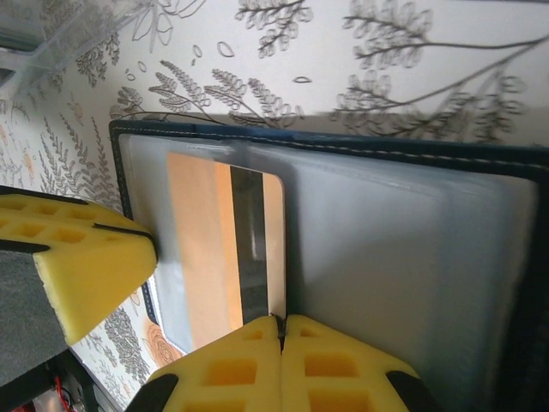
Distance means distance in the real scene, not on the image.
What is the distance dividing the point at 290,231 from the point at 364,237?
0.064 feet

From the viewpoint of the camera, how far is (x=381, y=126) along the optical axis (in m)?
0.07

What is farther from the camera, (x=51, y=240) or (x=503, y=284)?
(x=51, y=240)

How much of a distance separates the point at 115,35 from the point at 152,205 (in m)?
0.07

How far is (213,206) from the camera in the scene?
9.9 cm

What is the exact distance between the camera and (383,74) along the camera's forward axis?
2.82 inches

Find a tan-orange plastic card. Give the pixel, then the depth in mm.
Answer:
[202, 249], 110 mm

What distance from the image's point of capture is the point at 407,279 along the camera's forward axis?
2.64 inches

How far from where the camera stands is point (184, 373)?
0.06 m

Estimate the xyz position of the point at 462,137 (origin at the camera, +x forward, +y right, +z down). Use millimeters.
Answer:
(65, 36, -13)

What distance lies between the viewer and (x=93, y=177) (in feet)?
0.61

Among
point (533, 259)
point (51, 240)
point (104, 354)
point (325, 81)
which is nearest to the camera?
point (533, 259)

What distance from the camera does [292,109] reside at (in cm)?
8.9

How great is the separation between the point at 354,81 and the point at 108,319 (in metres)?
0.24

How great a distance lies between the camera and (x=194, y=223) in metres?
0.11

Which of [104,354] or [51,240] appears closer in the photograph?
[51,240]

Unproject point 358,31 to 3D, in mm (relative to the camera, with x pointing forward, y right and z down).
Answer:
(72, 18, -38)

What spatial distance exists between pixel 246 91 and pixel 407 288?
6.8cm
